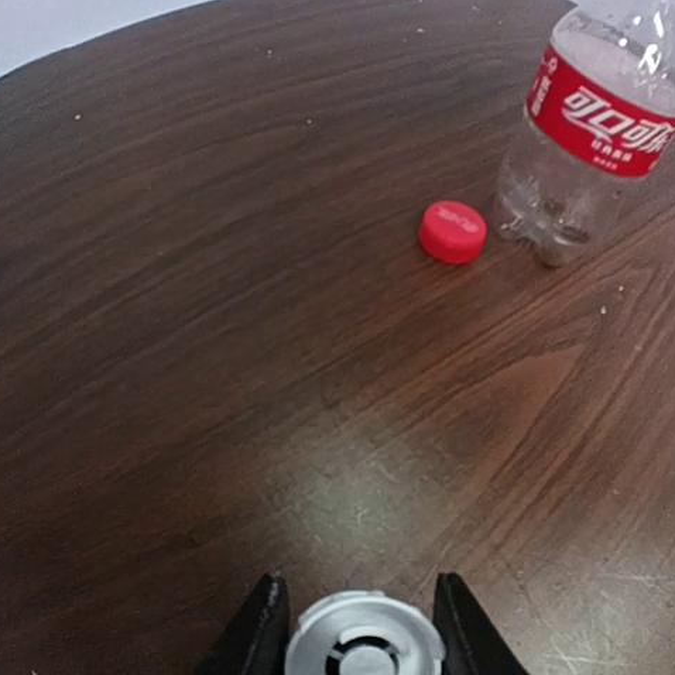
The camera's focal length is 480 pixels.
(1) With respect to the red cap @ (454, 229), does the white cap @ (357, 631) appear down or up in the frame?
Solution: down
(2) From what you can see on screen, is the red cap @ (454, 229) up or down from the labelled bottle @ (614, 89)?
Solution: down
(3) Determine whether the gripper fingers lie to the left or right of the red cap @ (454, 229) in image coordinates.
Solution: left
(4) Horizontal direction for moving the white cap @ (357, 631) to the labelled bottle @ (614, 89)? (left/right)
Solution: right
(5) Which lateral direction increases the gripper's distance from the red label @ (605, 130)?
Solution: left
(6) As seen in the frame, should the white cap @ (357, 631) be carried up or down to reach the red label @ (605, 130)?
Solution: up
